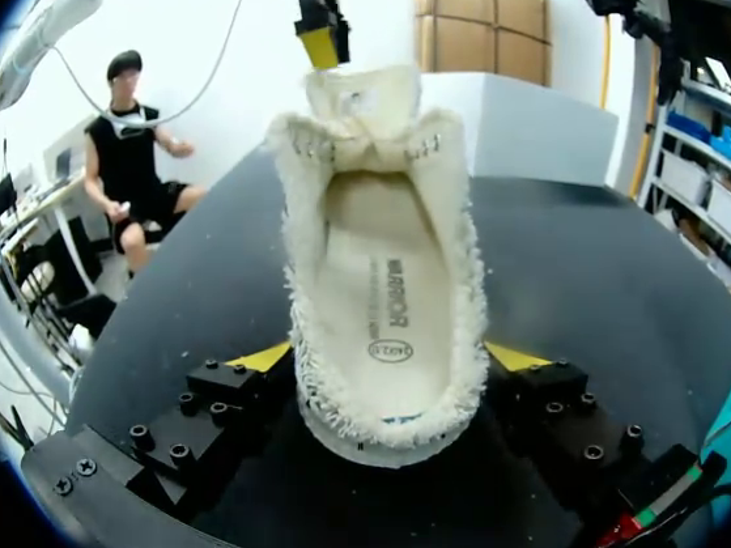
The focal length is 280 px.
* **the white shoe grasp width:** 7.9 centimetres.
* **line length the insole located at (382,304) to the white shoe located at (385,264):** 2.3 centimetres.
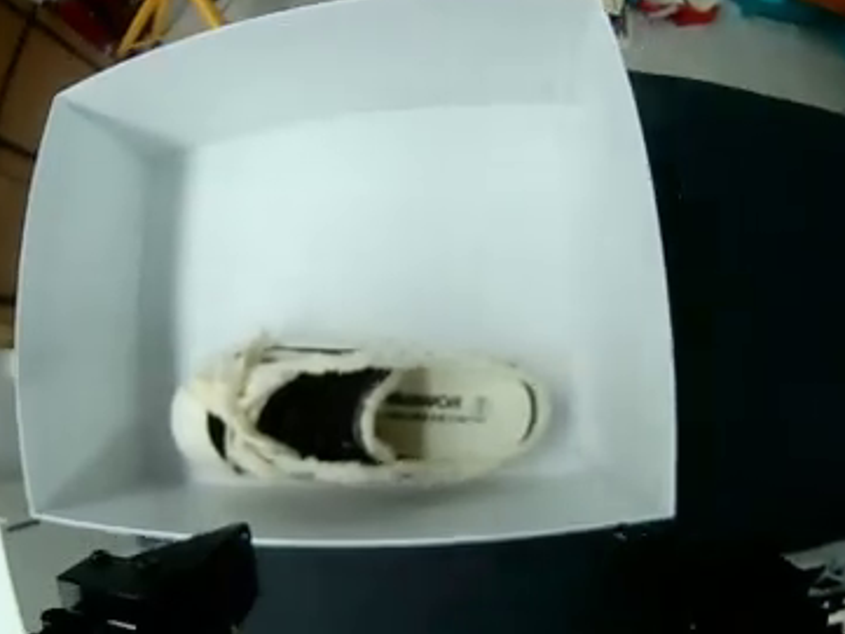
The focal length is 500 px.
* **the shoe located at (279,412) grasp width:** 7.1 centimetres.
* **line length the shoebox located at (413,171) to the shoe located at (279,412):** 20.4 centimetres.
